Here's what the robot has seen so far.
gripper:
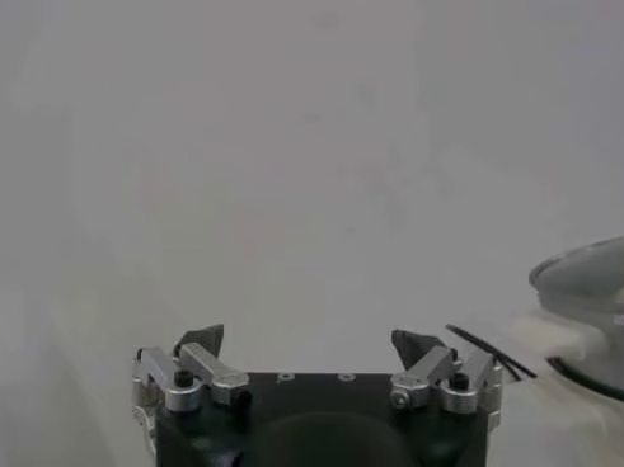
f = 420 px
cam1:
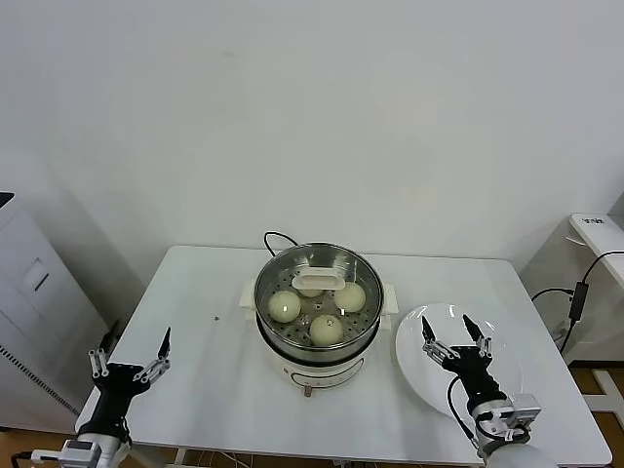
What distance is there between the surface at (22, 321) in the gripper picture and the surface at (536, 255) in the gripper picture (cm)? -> 84.5 cm
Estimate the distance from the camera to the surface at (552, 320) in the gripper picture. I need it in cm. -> 36.0 cm
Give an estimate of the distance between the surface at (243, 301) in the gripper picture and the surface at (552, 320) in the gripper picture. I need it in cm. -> 44.0 cm
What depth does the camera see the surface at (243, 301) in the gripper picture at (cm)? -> 66.8 cm
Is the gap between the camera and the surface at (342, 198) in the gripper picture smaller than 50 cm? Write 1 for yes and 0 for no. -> 0
